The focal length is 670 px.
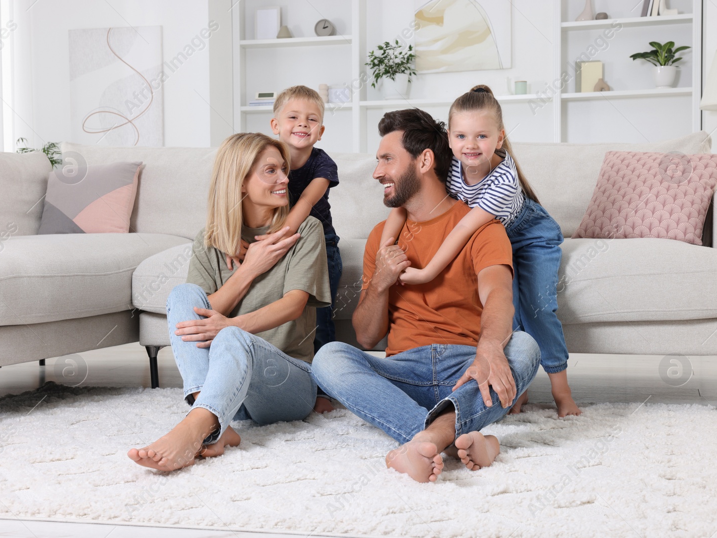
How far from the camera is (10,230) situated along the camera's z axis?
2460mm

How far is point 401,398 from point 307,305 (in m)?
0.40

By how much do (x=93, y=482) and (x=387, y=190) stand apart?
868 mm

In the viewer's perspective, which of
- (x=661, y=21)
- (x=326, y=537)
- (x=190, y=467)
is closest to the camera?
(x=326, y=537)

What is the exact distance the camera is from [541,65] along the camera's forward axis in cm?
434

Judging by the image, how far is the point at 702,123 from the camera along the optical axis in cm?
394

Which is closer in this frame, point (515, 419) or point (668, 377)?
point (515, 419)

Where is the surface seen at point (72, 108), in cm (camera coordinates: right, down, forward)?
(-194, -109, 458)

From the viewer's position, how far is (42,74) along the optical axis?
4.63m

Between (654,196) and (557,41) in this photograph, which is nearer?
(654,196)

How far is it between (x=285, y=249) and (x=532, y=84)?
130 inches

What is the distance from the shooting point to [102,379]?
233 centimetres

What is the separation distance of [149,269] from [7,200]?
0.91 m

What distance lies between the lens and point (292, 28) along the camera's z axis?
4781 millimetres

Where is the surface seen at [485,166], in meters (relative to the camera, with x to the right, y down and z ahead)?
(0.31, -0.25, 1.60)

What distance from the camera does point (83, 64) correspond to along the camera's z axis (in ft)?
14.9

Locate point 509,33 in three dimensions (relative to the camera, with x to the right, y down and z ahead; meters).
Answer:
(0.99, -1.54, 4.35)

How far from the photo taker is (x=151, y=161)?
8.84ft

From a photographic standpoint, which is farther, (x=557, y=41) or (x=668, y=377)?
(x=557, y=41)

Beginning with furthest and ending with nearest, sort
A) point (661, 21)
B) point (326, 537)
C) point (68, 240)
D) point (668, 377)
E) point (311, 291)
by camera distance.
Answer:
point (661, 21) → point (668, 377) → point (68, 240) → point (311, 291) → point (326, 537)

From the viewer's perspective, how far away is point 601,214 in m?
2.16

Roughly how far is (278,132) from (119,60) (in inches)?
124

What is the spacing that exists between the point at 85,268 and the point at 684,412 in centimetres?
158
